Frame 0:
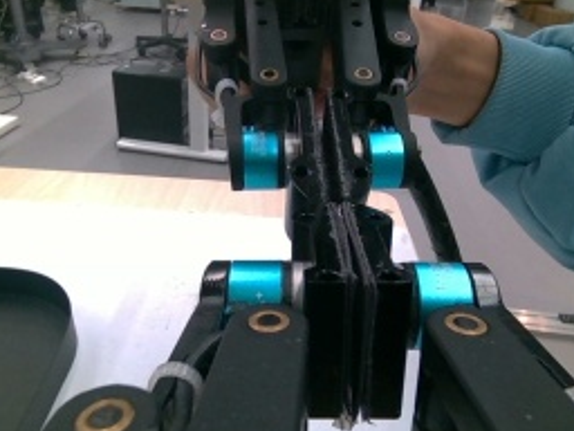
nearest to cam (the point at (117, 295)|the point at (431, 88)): point at (431, 88)
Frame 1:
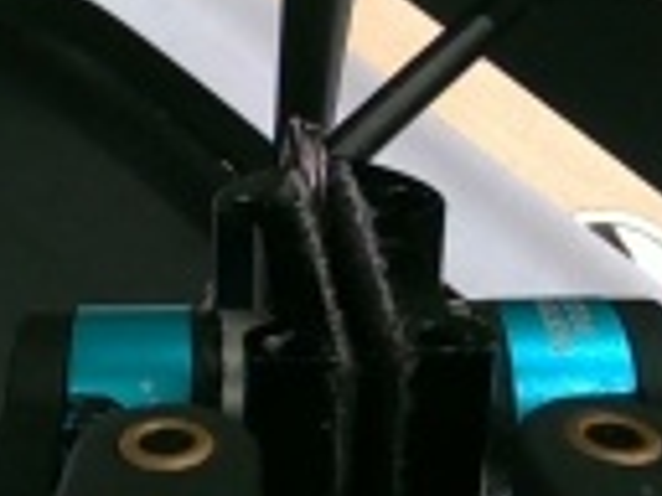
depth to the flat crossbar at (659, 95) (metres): 0.12
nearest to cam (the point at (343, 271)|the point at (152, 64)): point at (343, 271)
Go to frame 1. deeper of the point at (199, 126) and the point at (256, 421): point at (199, 126)
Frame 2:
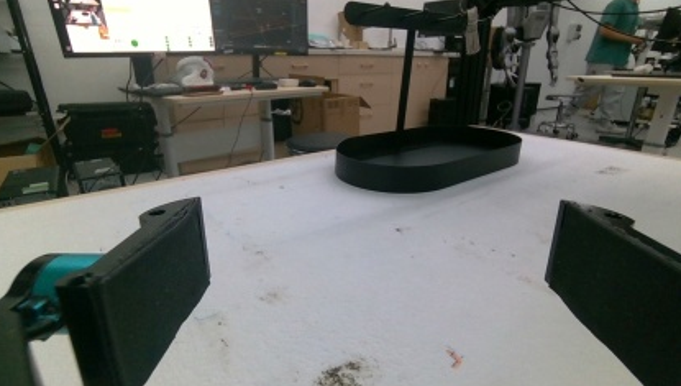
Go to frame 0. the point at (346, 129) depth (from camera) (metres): 0.14
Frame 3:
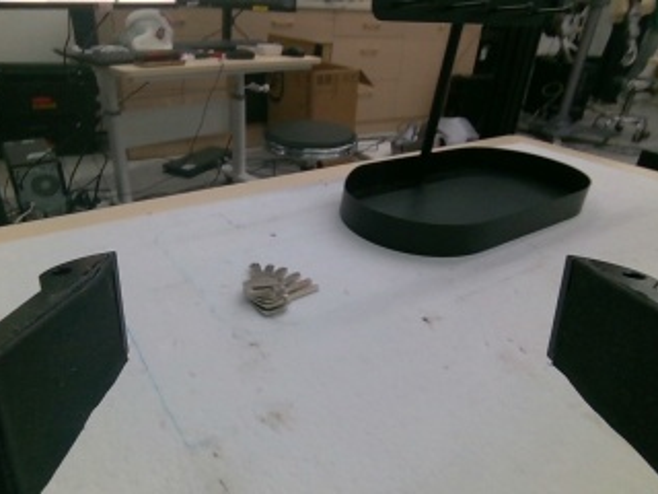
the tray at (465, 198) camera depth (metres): 0.50
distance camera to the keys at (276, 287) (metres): 0.32
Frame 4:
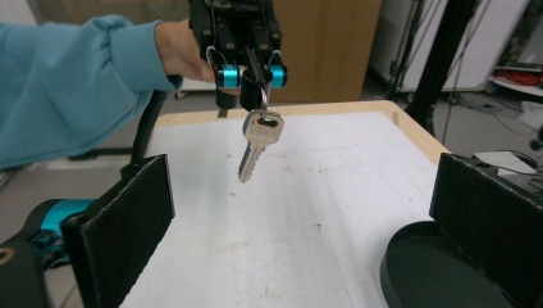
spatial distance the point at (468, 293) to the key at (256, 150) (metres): 0.30
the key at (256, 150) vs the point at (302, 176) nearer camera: key at (256, 150)
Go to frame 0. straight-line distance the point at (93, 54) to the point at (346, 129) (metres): 3.64
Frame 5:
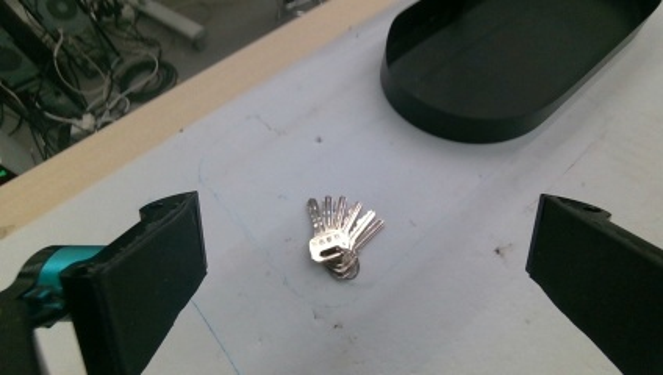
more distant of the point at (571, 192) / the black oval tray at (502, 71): black oval tray at (502, 71)
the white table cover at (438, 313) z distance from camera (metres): 0.20
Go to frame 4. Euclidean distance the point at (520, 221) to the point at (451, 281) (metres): 0.32
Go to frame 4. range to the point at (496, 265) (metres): 0.07
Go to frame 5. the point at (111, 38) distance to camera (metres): 1.45
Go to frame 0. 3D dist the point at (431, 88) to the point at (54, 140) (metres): 2.23
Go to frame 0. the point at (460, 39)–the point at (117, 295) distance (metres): 0.34
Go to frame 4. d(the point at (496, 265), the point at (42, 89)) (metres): 0.38
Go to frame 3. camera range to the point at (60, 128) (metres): 2.27
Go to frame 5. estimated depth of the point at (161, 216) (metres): 0.06
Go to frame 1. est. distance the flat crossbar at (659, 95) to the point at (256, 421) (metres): 0.06
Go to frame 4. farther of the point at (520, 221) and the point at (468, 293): point at (468, 293)
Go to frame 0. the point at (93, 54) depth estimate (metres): 3.35
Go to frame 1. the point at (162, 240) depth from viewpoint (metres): 0.31
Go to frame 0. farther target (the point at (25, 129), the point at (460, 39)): point at (25, 129)
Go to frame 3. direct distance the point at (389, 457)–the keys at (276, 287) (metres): 0.14
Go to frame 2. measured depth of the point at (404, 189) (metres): 0.38
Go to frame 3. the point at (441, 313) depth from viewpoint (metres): 0.31
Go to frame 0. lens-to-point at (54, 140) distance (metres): 2.17
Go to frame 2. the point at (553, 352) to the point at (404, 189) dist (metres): 0.22
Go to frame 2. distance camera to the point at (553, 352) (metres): 0.17
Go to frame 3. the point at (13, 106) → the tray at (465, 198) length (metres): 2.49
